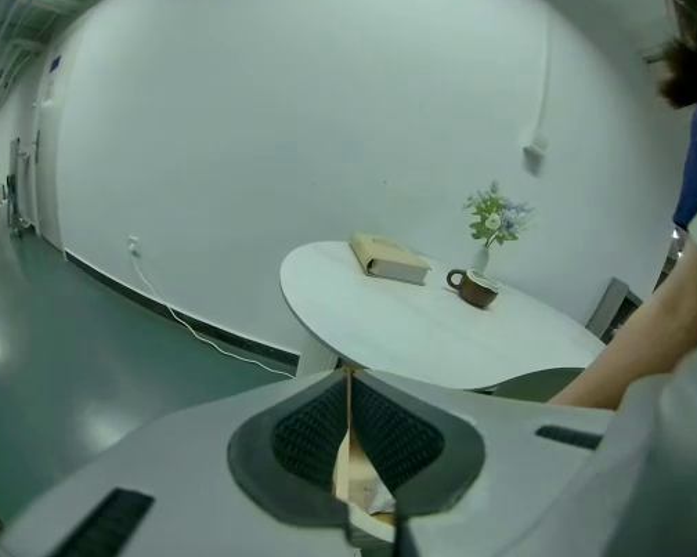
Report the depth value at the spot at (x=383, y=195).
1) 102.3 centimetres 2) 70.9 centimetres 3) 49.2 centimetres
2) 70.9 centimetres

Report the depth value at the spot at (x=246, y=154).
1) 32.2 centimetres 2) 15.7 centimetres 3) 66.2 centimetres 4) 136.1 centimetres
3) 66.2 centimetres

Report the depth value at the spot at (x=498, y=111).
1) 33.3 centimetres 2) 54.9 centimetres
2) 54.9 centimetres

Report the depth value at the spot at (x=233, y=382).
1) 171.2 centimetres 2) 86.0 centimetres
2) 86.0 centimetres

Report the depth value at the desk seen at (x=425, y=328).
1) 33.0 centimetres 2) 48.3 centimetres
1) 33.0 centimetres

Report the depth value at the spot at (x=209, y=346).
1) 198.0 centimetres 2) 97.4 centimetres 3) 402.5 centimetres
2) 97.4 centimetres

